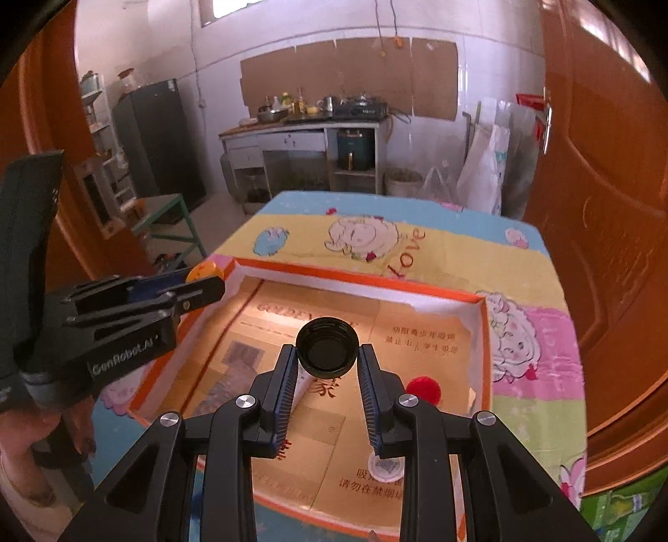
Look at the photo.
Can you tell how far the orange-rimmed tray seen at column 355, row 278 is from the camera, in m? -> Approx. 0.268 m.
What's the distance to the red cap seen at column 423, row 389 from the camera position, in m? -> Approx. 0.185 m.
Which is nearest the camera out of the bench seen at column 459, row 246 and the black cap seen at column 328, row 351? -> The black cap.
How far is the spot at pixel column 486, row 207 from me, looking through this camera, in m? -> Approx. 1.130 m.
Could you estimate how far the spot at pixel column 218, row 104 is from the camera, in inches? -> Approx. 73.7 in.
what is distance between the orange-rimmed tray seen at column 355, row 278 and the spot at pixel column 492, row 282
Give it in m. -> Approx. 0.184 m.
